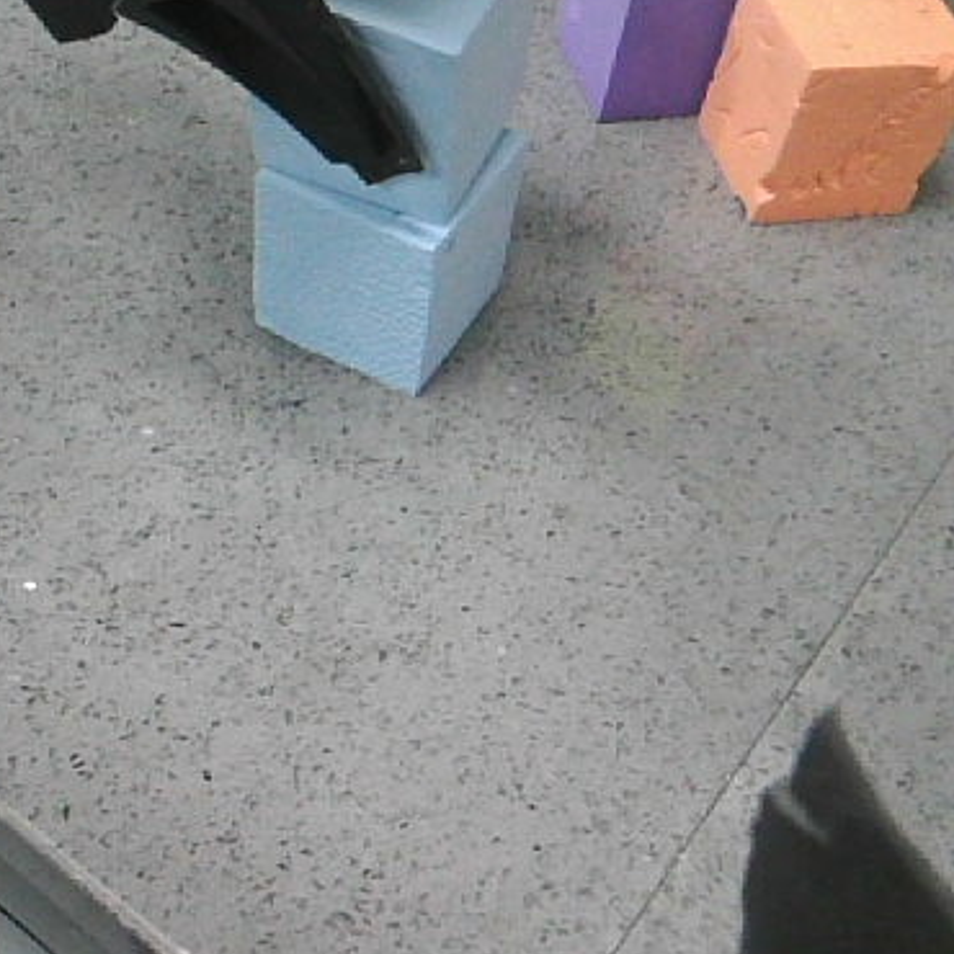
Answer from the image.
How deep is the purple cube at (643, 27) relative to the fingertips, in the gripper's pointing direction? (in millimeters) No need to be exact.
~392 mm
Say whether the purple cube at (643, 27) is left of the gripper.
no
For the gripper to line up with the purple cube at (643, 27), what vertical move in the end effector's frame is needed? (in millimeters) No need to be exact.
86 mm up
